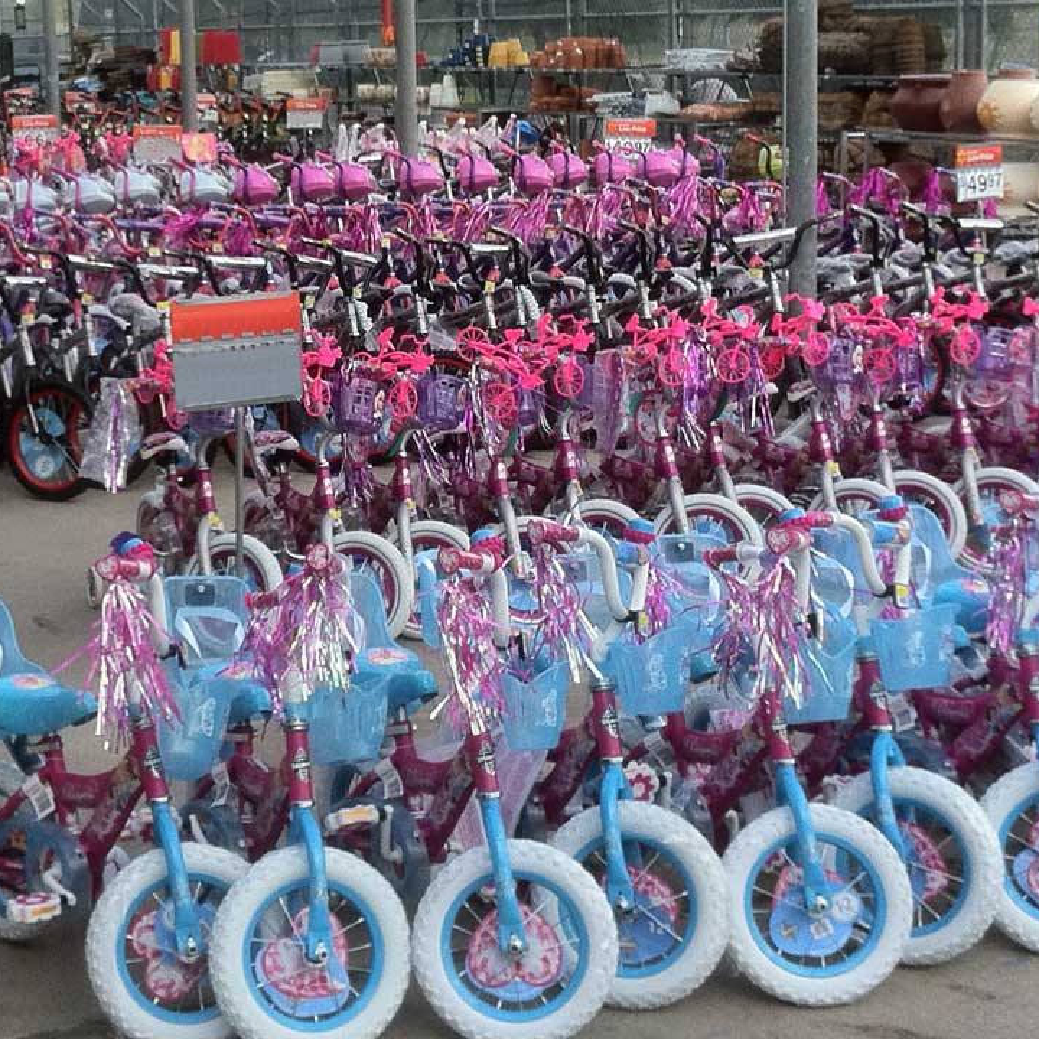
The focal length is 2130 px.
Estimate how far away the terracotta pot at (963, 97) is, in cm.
1274.2
